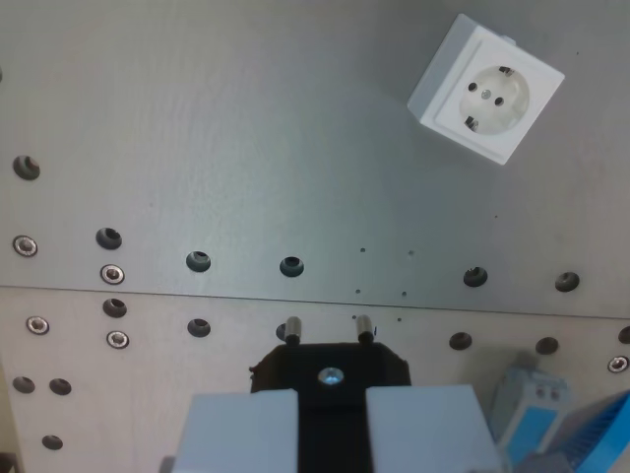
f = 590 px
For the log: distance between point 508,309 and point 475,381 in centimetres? approximately 7.5 centimetres
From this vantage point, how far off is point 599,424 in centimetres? approximately 52.1 centimetres
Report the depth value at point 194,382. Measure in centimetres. approximately 50.4 centimetres
